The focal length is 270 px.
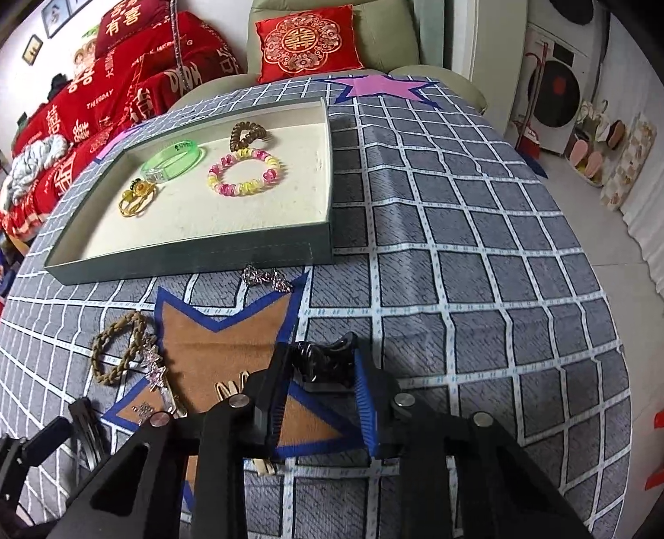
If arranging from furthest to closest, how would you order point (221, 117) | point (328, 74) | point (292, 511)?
1. point (328, 74)
2. point (221, 117)
3. point (292, 511)

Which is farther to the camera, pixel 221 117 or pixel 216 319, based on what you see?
pixel 221 117

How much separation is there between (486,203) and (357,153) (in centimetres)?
12.5

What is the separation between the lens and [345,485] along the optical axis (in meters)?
0.09

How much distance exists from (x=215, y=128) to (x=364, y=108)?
0.19 meters

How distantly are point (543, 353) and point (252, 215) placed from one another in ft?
0.72

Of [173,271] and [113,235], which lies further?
[113,235]

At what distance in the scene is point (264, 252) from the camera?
14.9 centimetres

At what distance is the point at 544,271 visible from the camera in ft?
0.49

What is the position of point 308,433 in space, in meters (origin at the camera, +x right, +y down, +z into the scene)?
(-0.011, 0.077, 0.107)

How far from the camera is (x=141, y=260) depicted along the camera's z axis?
0.484 feet

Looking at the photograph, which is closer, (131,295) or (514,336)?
(514,336)

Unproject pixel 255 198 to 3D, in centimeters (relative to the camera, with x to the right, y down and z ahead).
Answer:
(-6.0, -5.7, 20.1)

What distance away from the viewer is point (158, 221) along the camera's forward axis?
199 millimetres

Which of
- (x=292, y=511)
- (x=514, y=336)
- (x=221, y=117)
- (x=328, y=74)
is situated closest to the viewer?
(x=292, y=511)

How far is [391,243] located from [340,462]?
0.427ft

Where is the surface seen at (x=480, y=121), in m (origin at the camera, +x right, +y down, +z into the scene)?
(0.210, -0.210, 0.288)

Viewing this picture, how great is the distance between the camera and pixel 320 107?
26.2 cm

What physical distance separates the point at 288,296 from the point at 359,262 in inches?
1.87

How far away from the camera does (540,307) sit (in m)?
0.13

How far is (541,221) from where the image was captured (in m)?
0.18

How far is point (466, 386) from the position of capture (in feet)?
0.37

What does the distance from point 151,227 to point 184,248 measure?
94 mm
